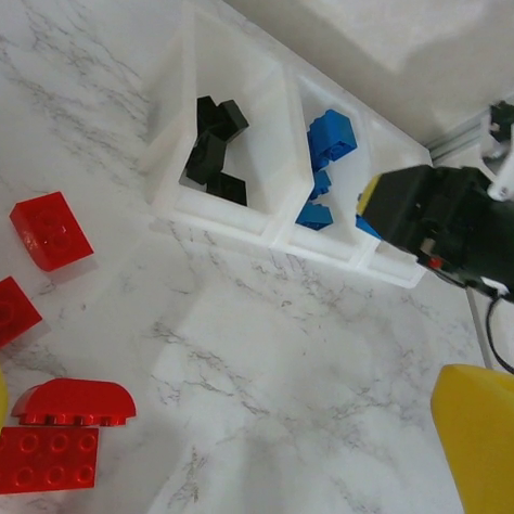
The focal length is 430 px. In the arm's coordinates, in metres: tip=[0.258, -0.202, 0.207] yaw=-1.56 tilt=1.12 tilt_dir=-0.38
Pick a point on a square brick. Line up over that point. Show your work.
Square brick: pixel (51, 230)
Where the gripper would land: (10, 427)
Gap right in the picture ~ -0.001 m
Gap up in the picture ~ 0.117 m
Picture right, in the arm's axes = (cos(yaw), sin(yaw)) = (cos(-1.56), sin(-1.56)) = (0.011, -1.000)
Picture up, in the arm's axes = (-sin(yaw), cos(yaw)) = (1.000, 0.011)
Move = gap right * picture right + gap up * picture up = -0.001 * (0.011, -1.000) + 0.117 * (1.000, 0.011) = (0.117, 0.002) m
New position = tip + move = (0.258, -0.202) + (0.117, 0.002) = (0.375, -0.200) m
Distance to move = sqrt(0.117**2 + 0.002**2) = 0.117 m
Lined up before moving (within 0.02 m)? 0.117 >= 0.02, so no
